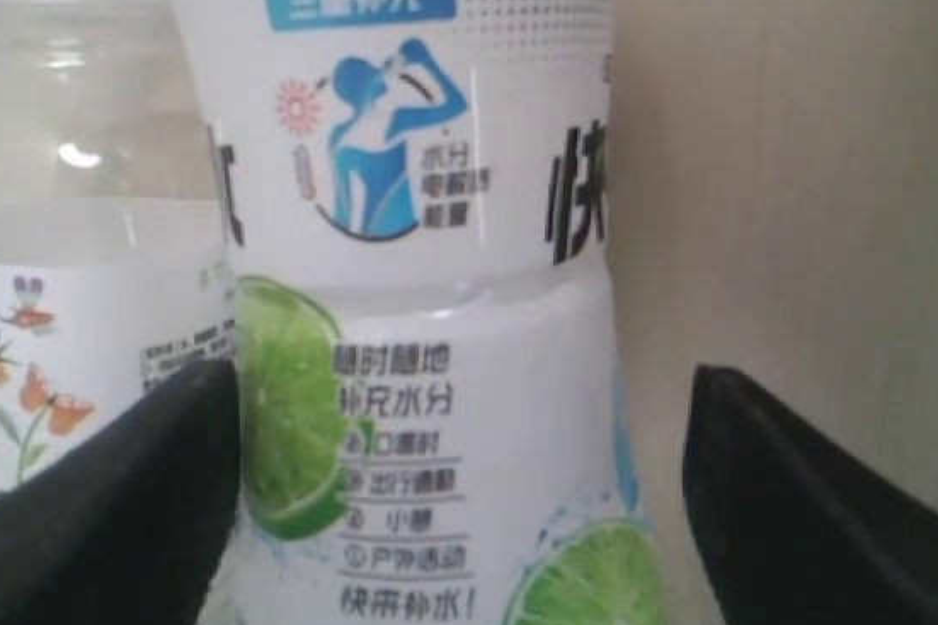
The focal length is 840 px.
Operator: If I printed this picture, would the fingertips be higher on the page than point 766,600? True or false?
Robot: true
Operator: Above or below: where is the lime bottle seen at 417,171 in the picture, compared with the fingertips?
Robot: above
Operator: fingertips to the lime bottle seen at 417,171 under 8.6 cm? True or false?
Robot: true
